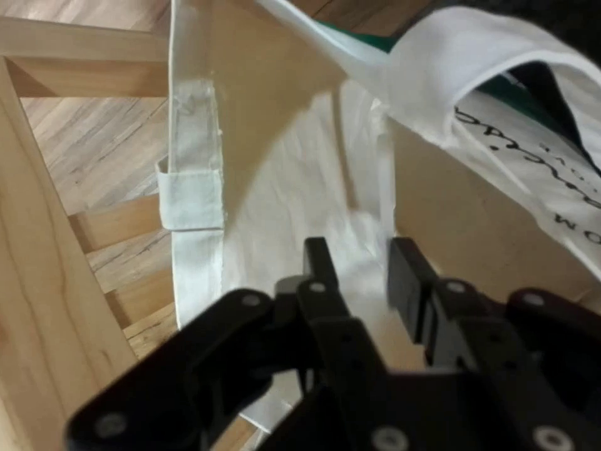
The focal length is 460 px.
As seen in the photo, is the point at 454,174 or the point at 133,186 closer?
the point at 454,174

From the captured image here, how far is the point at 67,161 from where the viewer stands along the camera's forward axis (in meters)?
1.40

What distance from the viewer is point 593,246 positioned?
0.609 ft

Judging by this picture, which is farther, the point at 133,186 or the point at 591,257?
the point at 133,186

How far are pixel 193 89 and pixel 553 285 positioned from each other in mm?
430

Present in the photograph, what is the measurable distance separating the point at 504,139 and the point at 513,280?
1.050 ft

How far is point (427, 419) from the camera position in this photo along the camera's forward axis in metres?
0.08

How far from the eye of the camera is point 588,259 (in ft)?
0.58

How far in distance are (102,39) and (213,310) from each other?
23.8 cm

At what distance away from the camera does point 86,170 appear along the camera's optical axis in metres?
1.37

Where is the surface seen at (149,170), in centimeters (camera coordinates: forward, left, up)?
(129.4, 43.3, 15.7)

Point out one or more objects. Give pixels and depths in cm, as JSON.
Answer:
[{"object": "handle", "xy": [514, 39], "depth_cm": 14.3}]

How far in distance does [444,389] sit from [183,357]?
2.13 inches

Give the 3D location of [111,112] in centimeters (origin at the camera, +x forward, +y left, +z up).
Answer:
(130.6, 54.9, 32.7)

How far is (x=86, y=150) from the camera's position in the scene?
4.465 ft

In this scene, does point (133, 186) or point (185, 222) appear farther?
point (133, 186)

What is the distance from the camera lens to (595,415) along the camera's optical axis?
109 mm

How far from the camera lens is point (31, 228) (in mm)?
215
